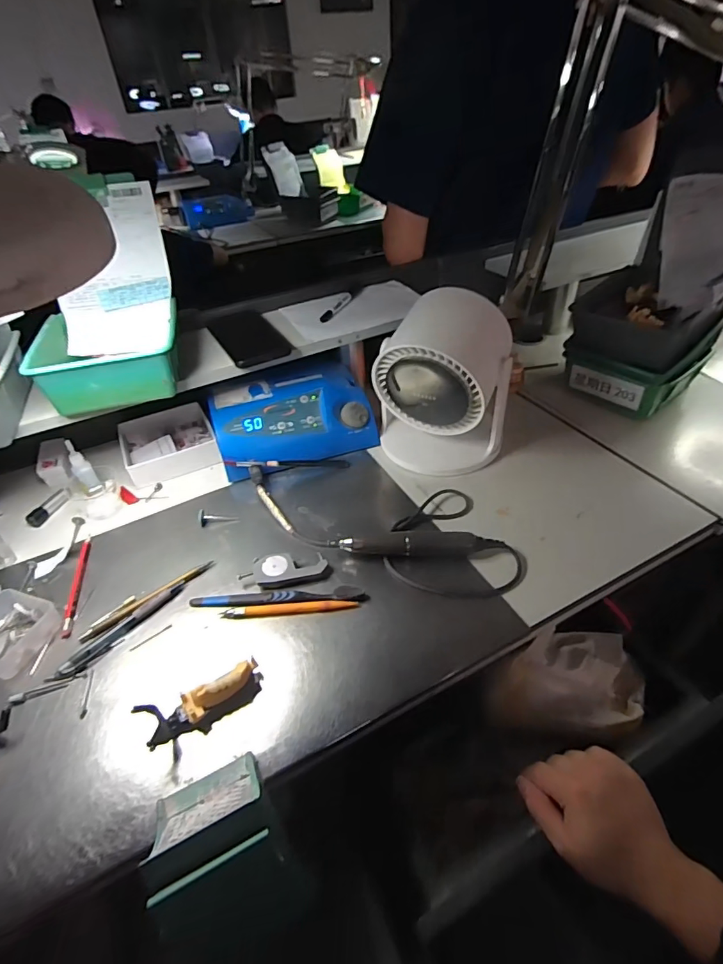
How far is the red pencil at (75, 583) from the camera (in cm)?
53.9
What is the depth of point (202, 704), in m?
0.39
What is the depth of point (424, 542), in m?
0.53
